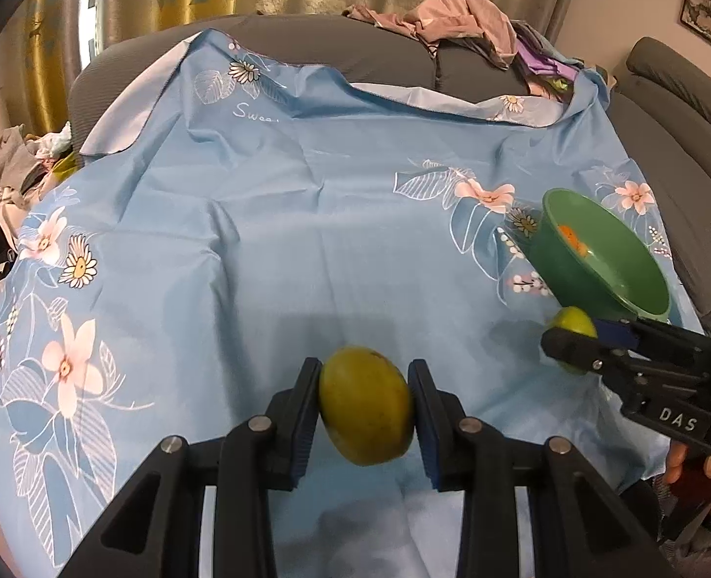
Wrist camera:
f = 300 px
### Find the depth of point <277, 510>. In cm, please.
13.0 centimetres

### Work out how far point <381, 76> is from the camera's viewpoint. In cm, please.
48.6 centimetres

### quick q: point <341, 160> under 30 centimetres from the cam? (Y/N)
N

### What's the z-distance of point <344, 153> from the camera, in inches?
15.4 inches

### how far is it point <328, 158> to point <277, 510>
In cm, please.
37.8 centimetres

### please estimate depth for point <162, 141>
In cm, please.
35.4 centimetres

